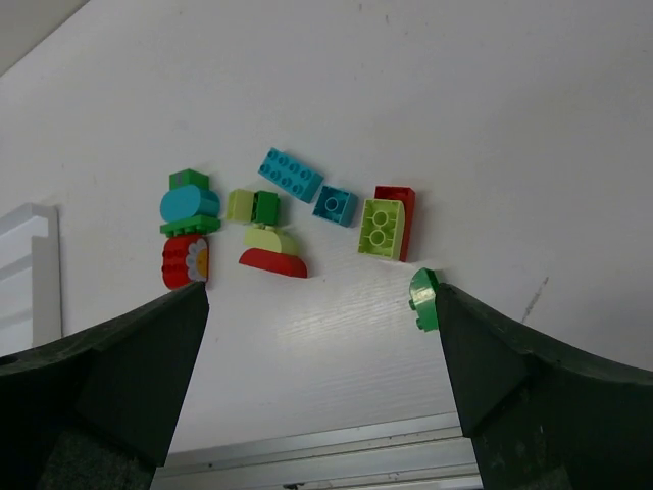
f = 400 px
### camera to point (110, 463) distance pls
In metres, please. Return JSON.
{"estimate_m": 0.088}

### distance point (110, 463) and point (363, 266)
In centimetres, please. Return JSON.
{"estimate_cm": 29.7}

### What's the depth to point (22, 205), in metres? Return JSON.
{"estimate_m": 0.588}

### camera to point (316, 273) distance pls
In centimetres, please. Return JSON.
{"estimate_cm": 39.5}

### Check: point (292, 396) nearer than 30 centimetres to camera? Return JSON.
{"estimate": false}

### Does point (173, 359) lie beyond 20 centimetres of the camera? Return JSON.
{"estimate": false}

